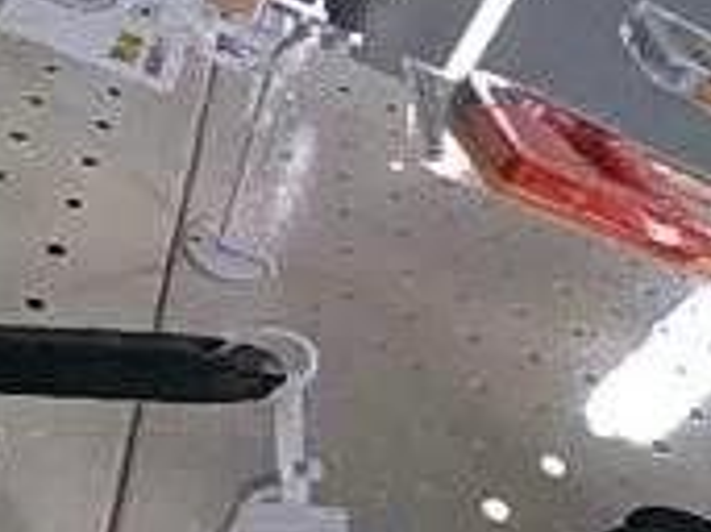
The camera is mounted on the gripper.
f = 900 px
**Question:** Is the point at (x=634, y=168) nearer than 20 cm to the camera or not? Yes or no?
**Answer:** No.

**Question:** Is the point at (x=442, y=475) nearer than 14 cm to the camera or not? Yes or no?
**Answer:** No.

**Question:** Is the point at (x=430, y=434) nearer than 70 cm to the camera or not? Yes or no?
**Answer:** Yes.

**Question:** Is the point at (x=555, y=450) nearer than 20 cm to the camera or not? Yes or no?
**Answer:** No.

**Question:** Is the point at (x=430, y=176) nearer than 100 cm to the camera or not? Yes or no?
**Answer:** Yes.

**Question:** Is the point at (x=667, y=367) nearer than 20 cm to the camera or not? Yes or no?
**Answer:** No.

